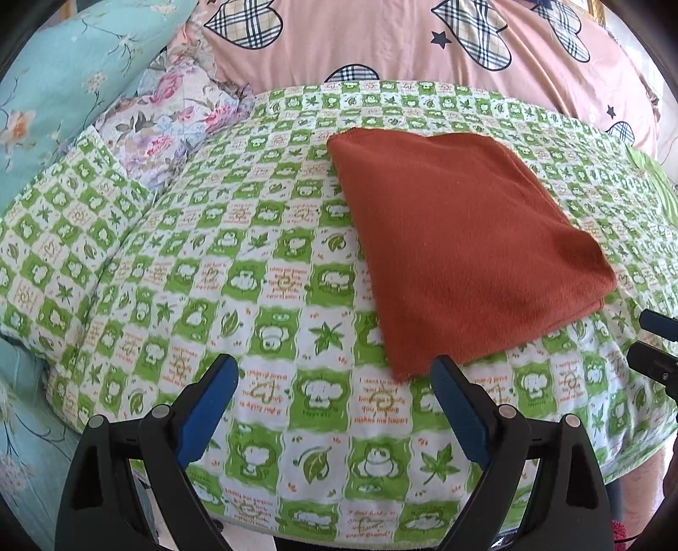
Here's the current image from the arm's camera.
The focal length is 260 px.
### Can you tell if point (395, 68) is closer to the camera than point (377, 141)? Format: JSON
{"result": false}

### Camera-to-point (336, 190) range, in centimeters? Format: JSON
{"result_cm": 30.6}

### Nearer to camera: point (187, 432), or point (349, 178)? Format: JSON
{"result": "point (187, 432)"}

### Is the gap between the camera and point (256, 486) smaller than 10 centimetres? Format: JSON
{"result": false}

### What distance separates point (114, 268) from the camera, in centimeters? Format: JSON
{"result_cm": 27.4}

